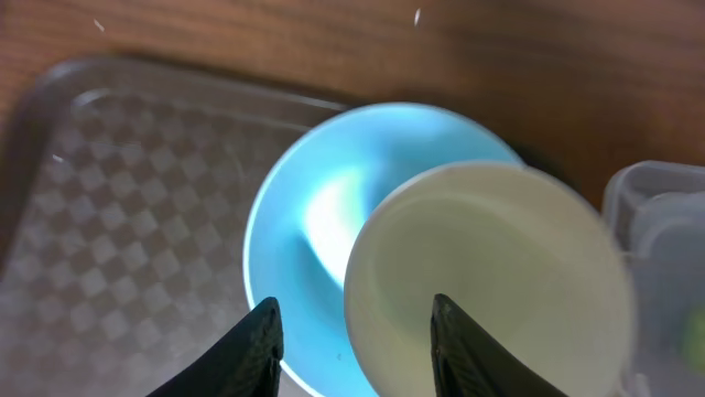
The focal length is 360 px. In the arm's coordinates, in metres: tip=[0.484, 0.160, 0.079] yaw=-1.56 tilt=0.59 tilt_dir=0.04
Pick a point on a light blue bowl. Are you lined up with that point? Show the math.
Light blue bowl: at (386, 141)
Where the gripper would land: (353, 293)
Gap right in the picture ≈ 0.014 m
Gap up in the picture ≈ 0.066 m
Picture right, in the arm's axes = (cos(yaw), sin(yaw)) = (cos(-1.56), sin(-1.56)) = (0.011, -1.000)
Picture up, in the arm's axes = (-sin(yaw), cos(yaw)) = (1.000, 0.011)
Move = gap right × picture right + gap up × picture up = 0.014 × (0.011, -1.000) + 0.066 × (1.000, 0.011) = (0.066, -0.013) m
Target = tip + move = (0.484, 0.160) + (0.066, -0.013) = (0.550, 0.147) m
Distance to move = √(0.066² + (-0.013)²) = 0.067 m
Lined up (within 0.02 m)? 0.067 ≥ 0.02, so no
